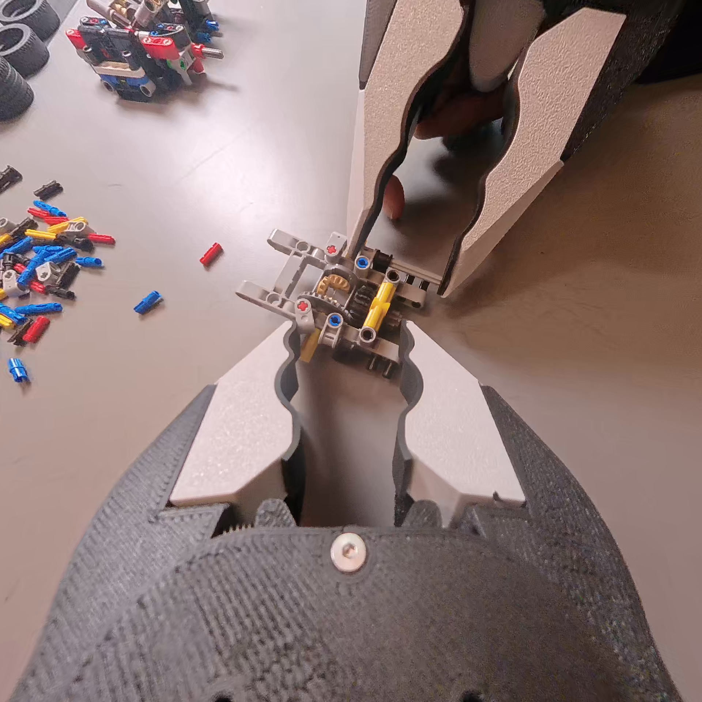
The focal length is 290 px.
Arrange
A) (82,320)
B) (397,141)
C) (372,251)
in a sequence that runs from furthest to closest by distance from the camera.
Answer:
(82,320)
(372,251)
(397,141)

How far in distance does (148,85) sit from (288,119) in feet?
0.346

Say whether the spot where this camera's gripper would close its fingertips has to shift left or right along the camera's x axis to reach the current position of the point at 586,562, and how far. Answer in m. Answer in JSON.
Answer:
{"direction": "right", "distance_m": 0.042}

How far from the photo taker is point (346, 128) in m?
0.201

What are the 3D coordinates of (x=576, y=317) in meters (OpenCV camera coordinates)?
(0.115, -0.017, 0.150)

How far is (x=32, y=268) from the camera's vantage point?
176 mm

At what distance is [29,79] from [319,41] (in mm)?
241

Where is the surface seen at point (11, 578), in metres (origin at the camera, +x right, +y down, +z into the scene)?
(-0.154, 0.103, 0.134)

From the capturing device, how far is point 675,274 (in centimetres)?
15.3

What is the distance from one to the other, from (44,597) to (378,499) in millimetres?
154

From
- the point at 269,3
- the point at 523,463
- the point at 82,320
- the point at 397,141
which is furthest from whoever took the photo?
the point at 269,3

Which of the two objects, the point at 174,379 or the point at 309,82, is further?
the point at 309,82

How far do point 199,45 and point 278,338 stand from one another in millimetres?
248

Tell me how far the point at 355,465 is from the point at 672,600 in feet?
0.432

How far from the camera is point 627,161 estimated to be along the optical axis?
0.576 feet

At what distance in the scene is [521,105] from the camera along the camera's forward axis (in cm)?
10.7

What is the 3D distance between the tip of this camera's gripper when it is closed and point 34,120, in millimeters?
303

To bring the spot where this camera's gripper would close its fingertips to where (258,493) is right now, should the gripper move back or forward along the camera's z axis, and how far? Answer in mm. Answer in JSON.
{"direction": "back", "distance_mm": 88}

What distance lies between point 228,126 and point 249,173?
0.160 ft

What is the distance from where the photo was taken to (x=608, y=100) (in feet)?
0.333

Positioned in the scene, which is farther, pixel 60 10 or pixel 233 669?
pixel 60 10

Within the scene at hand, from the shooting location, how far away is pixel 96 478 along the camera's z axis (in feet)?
0.474

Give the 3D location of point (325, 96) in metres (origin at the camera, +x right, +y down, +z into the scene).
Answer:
(-0.018, -0.183, 0.212)

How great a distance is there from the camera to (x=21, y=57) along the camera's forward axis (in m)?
0.236

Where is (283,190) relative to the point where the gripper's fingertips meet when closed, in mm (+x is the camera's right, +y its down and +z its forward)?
(-43, -89, 37)

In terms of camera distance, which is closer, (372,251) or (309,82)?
(372,251)

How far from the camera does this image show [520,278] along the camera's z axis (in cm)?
15.9
